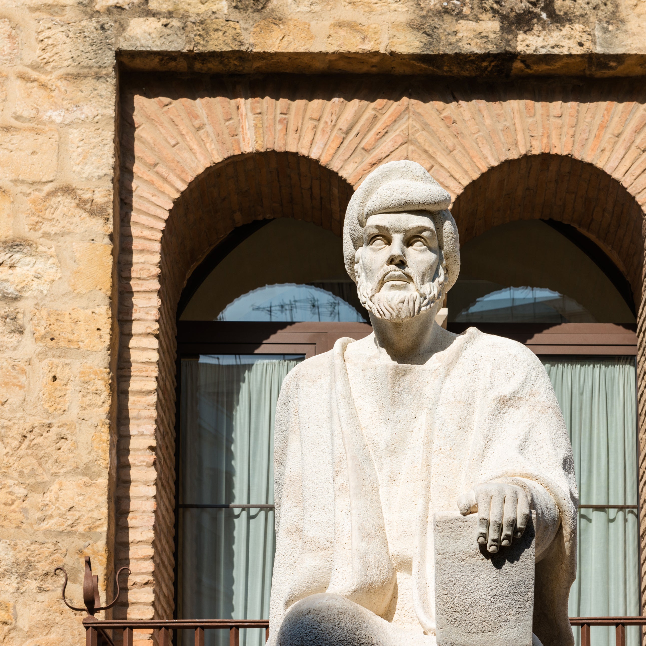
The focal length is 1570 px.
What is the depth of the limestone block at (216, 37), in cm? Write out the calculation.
Edge pixels: (193, 46), (247, 44)
Physical span ≈ 25.8 cm
Span in pixels = √((247 − 193)² + (46 − 44)²) = 54 px
Depth = focal length × physical span / span in pixels = 1570 × 25.8 / 54 = 750.1 cm
